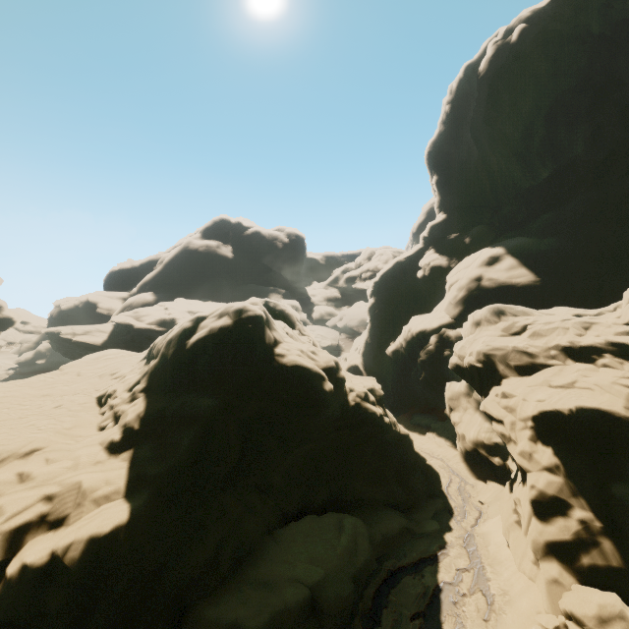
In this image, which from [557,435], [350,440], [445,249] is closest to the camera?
[557,435]

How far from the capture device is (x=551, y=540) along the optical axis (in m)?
11.1

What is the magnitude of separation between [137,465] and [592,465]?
16621 mm

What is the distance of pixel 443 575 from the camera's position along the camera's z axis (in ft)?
41.9

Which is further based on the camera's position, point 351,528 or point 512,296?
point 512,296

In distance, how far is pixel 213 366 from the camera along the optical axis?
448 inches

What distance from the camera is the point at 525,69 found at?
3150 centimetres

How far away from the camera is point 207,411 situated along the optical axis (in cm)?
1060

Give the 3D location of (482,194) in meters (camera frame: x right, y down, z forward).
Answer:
(20.95, -15.05, 39.31)

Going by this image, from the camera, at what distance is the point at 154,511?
9.09 metres

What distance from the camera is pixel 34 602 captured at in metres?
7.34

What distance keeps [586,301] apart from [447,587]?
2271 centimetres

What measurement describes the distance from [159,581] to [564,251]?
111ft

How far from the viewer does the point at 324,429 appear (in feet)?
47.6

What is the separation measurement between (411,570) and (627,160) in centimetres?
3975

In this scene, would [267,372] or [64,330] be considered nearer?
[267,372]

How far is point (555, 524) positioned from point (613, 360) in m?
7.91

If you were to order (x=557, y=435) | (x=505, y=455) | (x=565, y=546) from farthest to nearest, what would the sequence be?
(x=505, y=455)
(x=557, y=435)
(x=565, y=546)

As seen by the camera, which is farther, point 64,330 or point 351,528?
point 64,330

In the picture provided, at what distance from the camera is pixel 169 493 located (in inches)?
383

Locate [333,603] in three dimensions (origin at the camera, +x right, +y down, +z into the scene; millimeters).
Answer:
(610, 9210, 10008)

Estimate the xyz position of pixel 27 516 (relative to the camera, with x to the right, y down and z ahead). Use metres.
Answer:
(-7.68, 5.39, 8.40)

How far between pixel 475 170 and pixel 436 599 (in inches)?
1668
